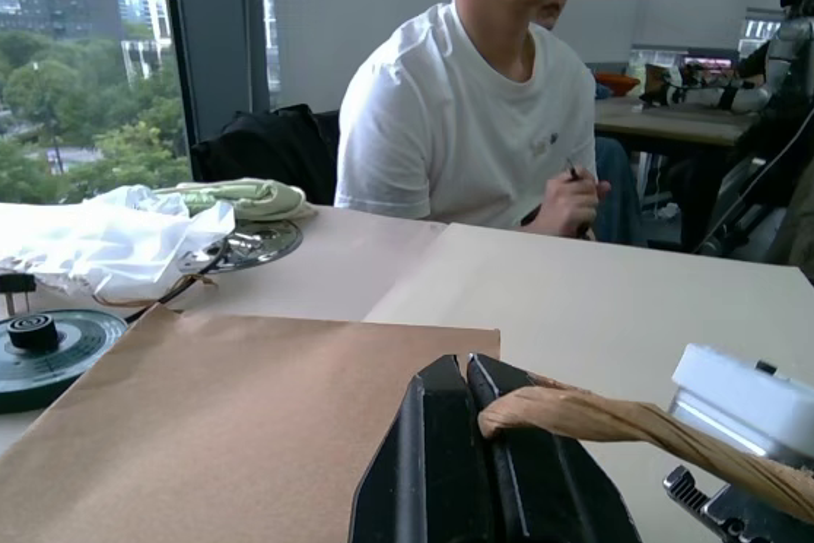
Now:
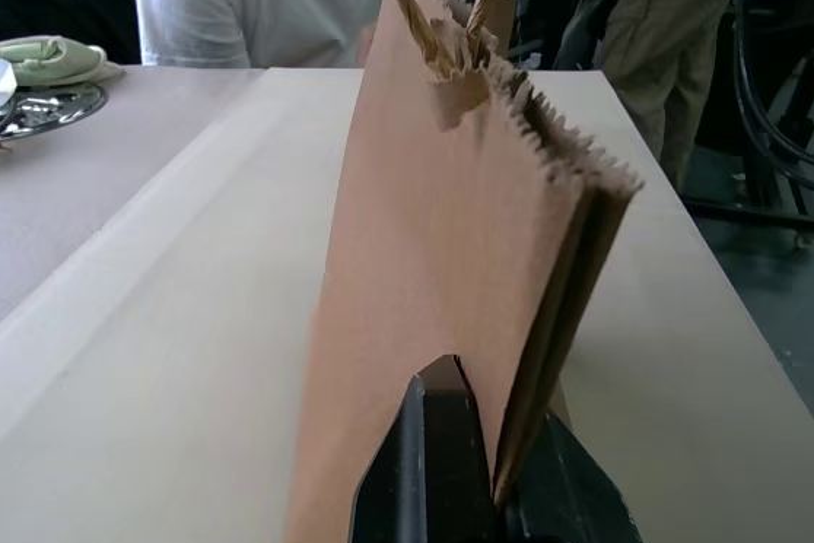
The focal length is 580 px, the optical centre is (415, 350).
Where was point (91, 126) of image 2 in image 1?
[287, 265]
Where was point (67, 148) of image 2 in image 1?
[267, 286]
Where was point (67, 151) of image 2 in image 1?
[267, 289]
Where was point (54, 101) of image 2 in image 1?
[257, 238]
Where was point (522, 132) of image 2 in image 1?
moved
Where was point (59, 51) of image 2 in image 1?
[270, 194]
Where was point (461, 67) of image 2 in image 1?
moved
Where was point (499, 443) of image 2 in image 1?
on the gripper
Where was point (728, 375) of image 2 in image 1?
out of view
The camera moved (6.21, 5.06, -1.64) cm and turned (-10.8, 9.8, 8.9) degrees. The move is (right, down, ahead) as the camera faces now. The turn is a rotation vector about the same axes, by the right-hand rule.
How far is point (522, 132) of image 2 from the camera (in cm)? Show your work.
Match in image 1: it moved, so can't triangulate
Estimated depth ≈ 6.6 cm
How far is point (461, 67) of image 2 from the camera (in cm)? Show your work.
Match in image 1: it moved, so can't triangulate
Estimated depth ≈ 8.3 cm
